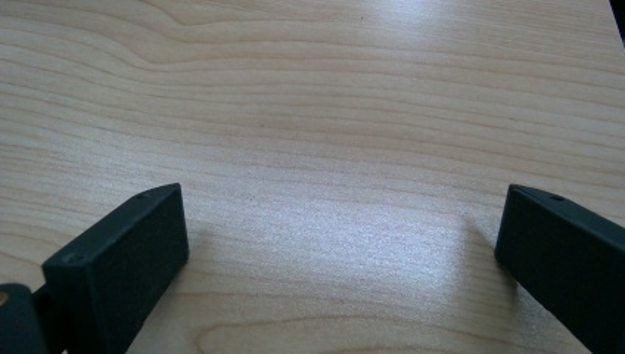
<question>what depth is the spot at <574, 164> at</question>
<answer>The depth is 13.2 cm.</answer>
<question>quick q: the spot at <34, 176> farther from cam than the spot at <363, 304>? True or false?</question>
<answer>True</answer>
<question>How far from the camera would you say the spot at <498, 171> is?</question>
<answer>13.0 cm.</answer>
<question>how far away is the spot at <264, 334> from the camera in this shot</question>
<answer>10.4 cm from the camera.</answer>
